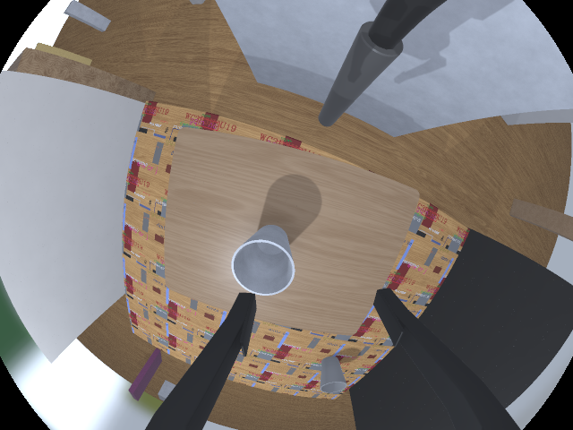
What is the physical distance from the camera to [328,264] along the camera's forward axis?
35.9 centimetres

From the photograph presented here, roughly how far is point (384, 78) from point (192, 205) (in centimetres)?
63.3

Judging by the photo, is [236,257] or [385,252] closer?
[236,257]

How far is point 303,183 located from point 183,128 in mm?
243

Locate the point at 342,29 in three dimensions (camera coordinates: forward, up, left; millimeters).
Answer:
(315, 446, -134)

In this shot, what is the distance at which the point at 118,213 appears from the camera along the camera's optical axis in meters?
0.497

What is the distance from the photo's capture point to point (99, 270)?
440 millimetres

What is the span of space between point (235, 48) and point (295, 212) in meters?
1.127

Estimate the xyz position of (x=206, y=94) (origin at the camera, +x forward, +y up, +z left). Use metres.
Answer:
(0.919, 0.682, 0.454)

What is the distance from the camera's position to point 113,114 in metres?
0.331

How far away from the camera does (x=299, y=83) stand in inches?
30.07

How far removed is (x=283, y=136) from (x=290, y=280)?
22.2cm

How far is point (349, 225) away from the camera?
339 mm

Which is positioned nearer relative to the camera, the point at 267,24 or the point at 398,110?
the point at 267,24

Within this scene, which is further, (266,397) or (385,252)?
(266,397)

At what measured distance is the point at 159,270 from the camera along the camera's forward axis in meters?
0.385

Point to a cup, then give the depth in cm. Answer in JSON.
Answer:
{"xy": [264, 262], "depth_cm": 32.9}

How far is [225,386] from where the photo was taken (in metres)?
1.576
